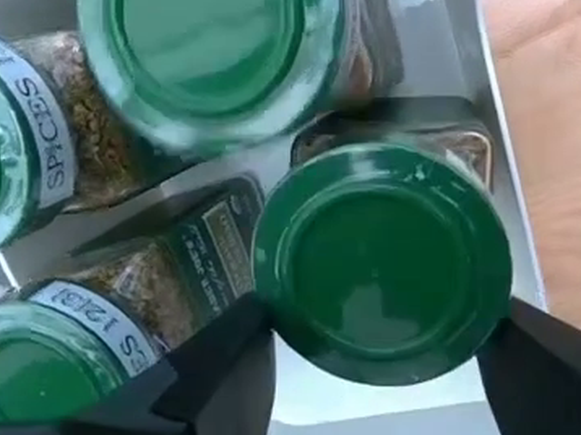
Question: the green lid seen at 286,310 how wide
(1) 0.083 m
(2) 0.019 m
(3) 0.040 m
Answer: (3) 0.040 m

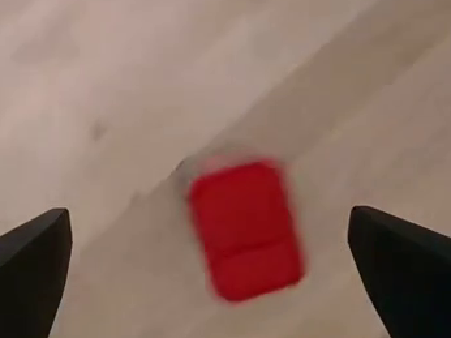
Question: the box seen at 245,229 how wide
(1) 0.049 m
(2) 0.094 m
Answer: (1) 0.049 m

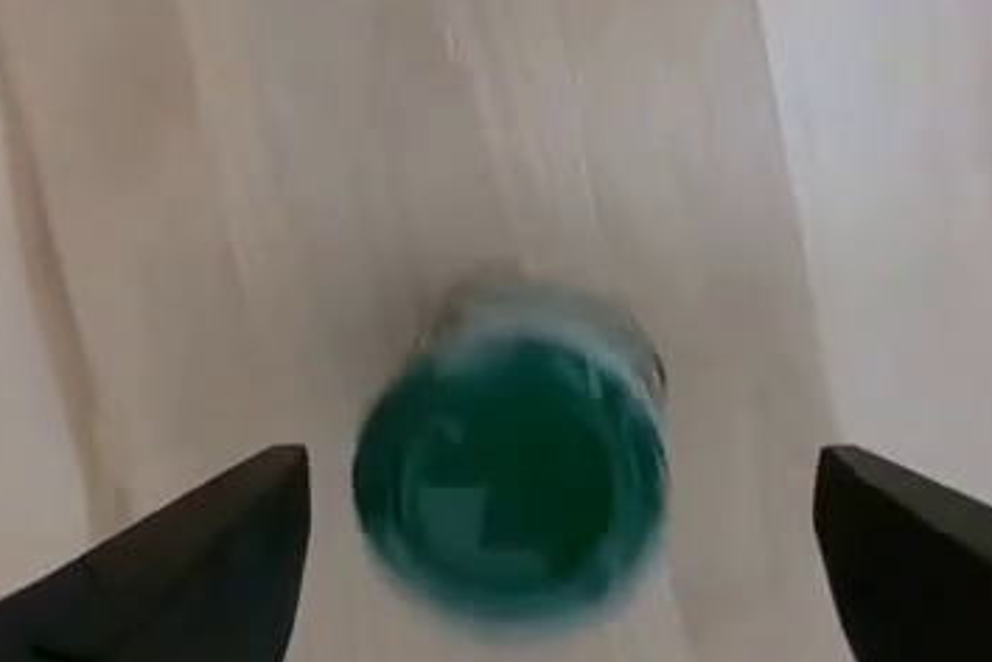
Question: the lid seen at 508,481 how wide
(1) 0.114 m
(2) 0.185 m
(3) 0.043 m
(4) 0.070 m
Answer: (3) 0.043 m

